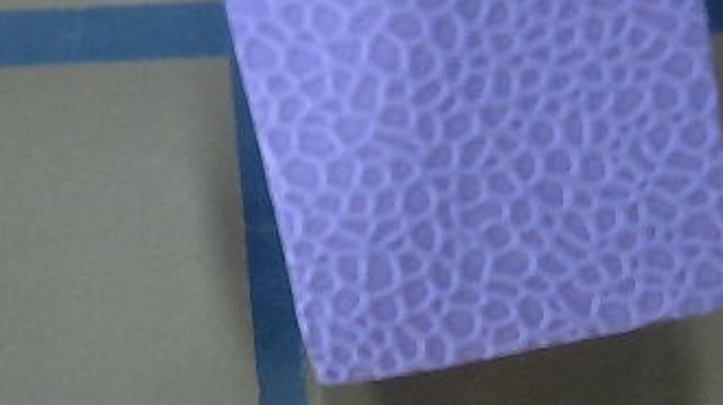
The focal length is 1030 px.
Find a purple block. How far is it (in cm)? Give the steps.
Position in the image: (478, 68)
Endpoints: (268, 168), (713, 72)
Size in the image = sqrt((713 - 268)**2 + (168 - 72)**2) = 455 px
Actual size ~ 5.8 cm
Depth = focal length * actual size / size in the image = 1030 * 5.8 / 455 = 13.1 cm
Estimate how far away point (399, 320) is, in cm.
13.7
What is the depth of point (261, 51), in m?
0.128
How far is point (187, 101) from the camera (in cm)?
19.3
